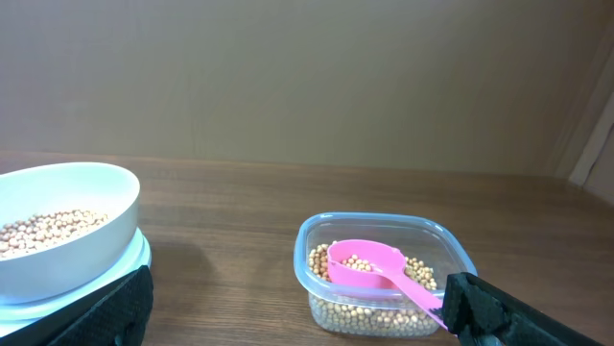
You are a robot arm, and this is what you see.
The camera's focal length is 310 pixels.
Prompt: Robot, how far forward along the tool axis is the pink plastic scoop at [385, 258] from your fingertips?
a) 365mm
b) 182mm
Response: b) 182mm

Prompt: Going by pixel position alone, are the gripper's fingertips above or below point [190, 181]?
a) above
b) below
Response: b) below

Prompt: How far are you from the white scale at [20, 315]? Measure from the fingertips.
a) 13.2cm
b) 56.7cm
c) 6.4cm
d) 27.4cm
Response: d) 27.4cm

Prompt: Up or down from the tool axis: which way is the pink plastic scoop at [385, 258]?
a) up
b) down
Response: b) down

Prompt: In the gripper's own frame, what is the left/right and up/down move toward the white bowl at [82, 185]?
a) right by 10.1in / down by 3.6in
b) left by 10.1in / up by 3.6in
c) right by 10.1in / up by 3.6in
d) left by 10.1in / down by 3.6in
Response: d) left by 10.1in / down by 3.6in

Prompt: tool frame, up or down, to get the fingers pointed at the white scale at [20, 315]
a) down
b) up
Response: a) down

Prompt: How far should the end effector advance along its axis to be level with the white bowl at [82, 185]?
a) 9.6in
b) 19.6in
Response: a) 9.6in

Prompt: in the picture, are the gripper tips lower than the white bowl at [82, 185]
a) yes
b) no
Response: a) yes

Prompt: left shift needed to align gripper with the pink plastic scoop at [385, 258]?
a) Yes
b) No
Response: b) No

